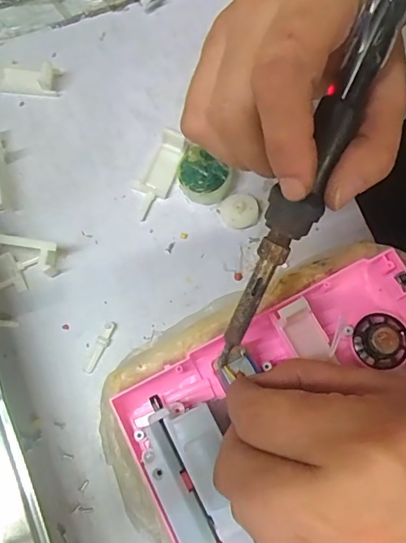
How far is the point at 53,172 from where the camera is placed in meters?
0.30

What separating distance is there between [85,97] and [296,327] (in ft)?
0.70

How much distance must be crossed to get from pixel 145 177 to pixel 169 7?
0.447 feet

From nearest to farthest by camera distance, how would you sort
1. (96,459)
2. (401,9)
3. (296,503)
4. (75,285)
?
1. (296,503)
2. (401,9)
3. (96,459)
4. (75,285)

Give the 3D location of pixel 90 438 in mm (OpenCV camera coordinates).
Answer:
(-63, 93, 251)

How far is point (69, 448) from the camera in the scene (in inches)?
9.80

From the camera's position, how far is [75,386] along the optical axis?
0.852 ft

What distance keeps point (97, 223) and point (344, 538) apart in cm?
21.9

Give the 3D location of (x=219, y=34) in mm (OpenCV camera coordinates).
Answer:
(7, -94, 182)

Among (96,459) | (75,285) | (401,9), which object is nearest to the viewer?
(401,9)

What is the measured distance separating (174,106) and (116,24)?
80 millimetres

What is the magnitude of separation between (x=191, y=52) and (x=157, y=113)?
0.05m

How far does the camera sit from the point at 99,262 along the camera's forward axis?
0.28 meters

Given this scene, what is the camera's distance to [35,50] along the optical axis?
0.32 metres

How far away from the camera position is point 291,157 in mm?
160

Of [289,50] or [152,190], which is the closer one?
[289,50]

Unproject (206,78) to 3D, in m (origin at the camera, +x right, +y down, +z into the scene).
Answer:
(0.002, -0.077, 0.183)

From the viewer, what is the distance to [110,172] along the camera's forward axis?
296 mm

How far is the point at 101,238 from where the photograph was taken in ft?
0.93

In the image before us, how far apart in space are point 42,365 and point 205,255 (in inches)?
4.55

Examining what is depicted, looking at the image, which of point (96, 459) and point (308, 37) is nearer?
point (308, 37)

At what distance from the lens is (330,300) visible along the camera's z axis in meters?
0.24

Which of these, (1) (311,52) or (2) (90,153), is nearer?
(1) (311,52)
